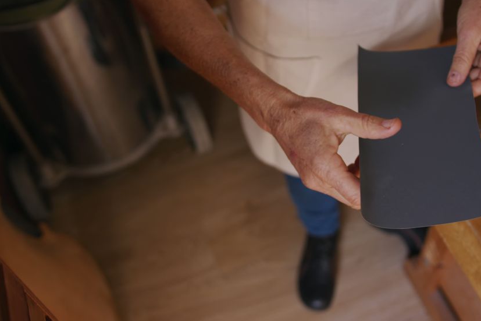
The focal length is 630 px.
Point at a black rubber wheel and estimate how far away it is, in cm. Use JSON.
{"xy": [27, 187], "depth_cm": 180.4}
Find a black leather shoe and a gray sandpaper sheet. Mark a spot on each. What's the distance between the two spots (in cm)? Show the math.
Black leather shoe: at (317, 272), depth ~ 169.0 cm
Gray sandpaper sheet: at (421, 144), depth ~ 100.9 cm
Gap across the image ~ 35.5 cm
Depth gap = 169.0 - 100.9 = 68.1 cm
Distance = sqrt(gap across the image**2 + depth gap**2) = sqrt(35.5**2 + 68.1**2) = 76.8 cm
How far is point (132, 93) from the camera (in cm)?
182.0
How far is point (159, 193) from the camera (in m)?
1.958
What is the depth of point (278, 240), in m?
1.829
